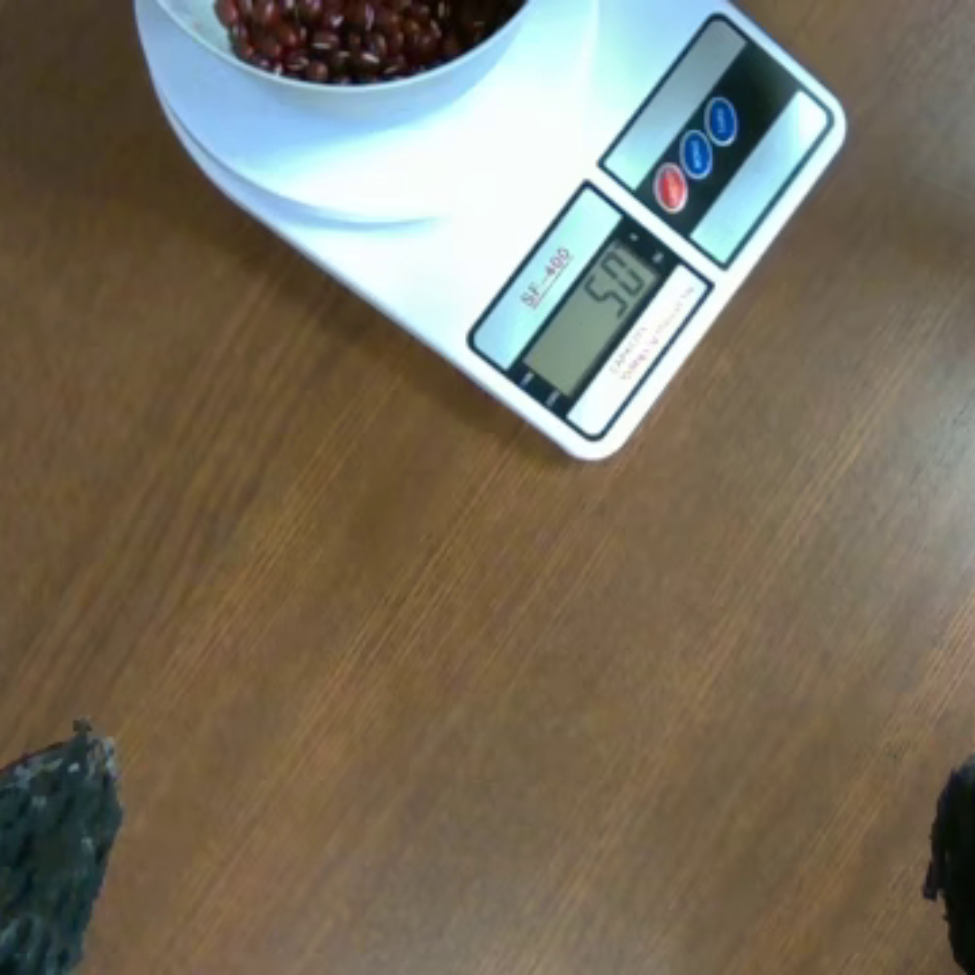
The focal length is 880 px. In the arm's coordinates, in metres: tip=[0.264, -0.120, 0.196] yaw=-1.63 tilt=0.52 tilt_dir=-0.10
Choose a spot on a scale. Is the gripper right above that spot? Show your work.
Scale: at (548, 220)
Going straight down, the gripper lands at: (522, 623)
Error right in the image ≈ 0.007 m
Error up in the image ≈ 0.133 m
Image right, in the arm's axes = (cos(yaw), sin(yaw)) = (cos(-1.63), sin(-1.63)) = (-0.059, -0.998)
Image up, in the arm's axes = (-sin(yaw), cos(yaw)) = (0.998, -0.059)
Move = error right · image right + error up · image up = 0.007 · (-0.059, -0.998) + 0.133 · (0.998, -0.059) = (0.132, -0.015) m
New position = tip + move = (0.264, -0.120) + (0.132, -0.015) = (0.396, -0.135) m
Length of the move = √(0.132² + (-0.015)²) = 0.133 m
Lined up (within 0.02 m)? 0.133 ≥ 0.02, so no
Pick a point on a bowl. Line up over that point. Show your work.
Bowl: at (410, 96)
Going straight down, the gripper lands at: (522, 623)
Error right in the image ≈ -0.032 m
Error up in the image ≈ 0.148 m
Image right, in the arm's axes = (cos(yaw), sin(yaw)) = (cos(-1.63), sin(-1.63)) = (-0.059, -0.998)
Image up, in the arm's axes = (-sin(yaw), cos(yaw)) = (0.998, -0.059)
Move = error right · image right + error up · image up = -0.032 · (-0.059, -0.998) + 0.148 · (0.998, -0.059) = (0.150, 0.023) m
New position = tip + move = (0.264, -0.120) + (0.150, 0.023) = (0.414, -0.097) m
Length of the move = √(0.150² + 0.023²) = 0.152 m
Lined up before the move (within 0.02 m)? 0.152 ≥ 0.02, so no
